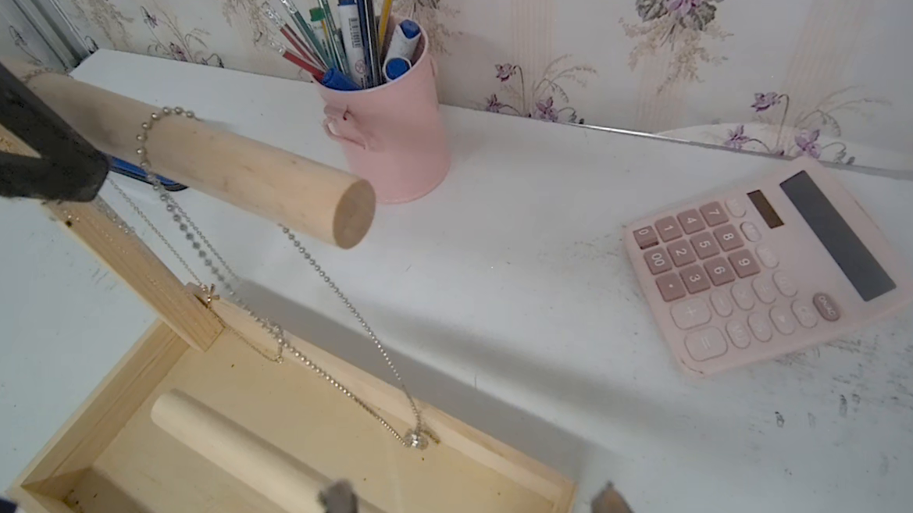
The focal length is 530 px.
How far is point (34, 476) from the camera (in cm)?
31.8
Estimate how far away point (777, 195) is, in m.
0.381
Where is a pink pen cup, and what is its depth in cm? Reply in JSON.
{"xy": [386, 126], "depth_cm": 39.7}
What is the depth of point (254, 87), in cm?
59.0
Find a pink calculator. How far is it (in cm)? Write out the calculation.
Position in the image: (766, 266)
Endpoints: (739, 187), (800, 348)
Span in pixels = sqrt((800 - 739)^2 + (348 - 187)^2) = 172 px
True span ≈ 11.8 cm
Depth = focal length * true span / span in pixels = 530 * 11.8 / 172 = 36.4 cm
